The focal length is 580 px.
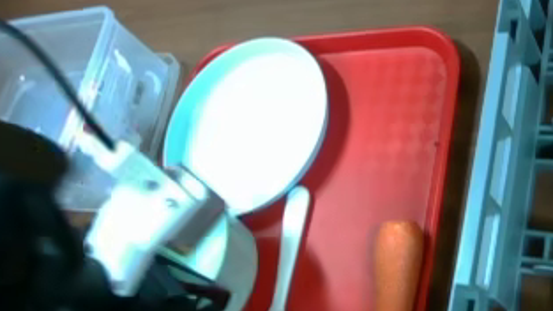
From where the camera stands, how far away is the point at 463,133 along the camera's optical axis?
43.7 cm

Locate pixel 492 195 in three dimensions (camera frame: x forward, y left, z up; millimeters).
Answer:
(331, -130, -24)

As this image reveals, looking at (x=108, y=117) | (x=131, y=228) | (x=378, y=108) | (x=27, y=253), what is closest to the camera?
(x=27, y=253)

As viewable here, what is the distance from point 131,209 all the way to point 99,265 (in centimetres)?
3.4

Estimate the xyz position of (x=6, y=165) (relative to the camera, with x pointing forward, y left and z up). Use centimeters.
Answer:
(26.6, 11.5, -0.4)

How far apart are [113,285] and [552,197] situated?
284mm

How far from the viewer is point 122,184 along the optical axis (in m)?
0.348

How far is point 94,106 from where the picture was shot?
1.878 ft

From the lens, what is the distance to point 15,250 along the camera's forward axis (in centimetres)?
27.7

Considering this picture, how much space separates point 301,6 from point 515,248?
0.344 meters

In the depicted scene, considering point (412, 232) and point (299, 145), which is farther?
point (299, 145)

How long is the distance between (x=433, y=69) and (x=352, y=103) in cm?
7.8

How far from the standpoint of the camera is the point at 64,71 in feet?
2.503

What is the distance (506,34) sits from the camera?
1.118 feet

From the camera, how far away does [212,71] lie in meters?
0.600

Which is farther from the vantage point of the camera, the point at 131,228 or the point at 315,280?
the point at 315,280

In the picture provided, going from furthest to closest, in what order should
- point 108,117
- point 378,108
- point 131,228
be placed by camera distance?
point 108,117 > point 378,108 > point 131,228

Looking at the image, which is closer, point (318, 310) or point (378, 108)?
point (318, 310)

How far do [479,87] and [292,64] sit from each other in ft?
0.594

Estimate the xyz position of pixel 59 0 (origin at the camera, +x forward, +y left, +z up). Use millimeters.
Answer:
(865, 303, 219)

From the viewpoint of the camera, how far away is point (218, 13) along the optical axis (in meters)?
0.663

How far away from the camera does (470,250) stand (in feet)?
0.997

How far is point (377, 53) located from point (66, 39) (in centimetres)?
36.4
